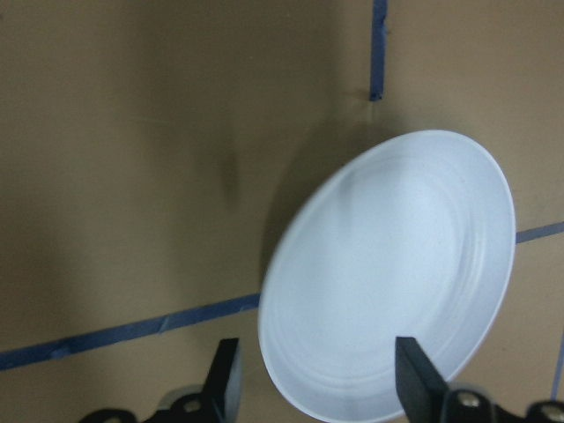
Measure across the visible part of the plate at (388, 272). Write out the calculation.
Actual size ~ 19.5 cm
Edge pixels: (292, 404), (488, 152)
Size in pixels = sqrt((488 - 292)**2 + (404 - 152)**2) = 319 px
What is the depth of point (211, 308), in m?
0.235
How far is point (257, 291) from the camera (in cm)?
24.5
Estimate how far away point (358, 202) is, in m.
0.251
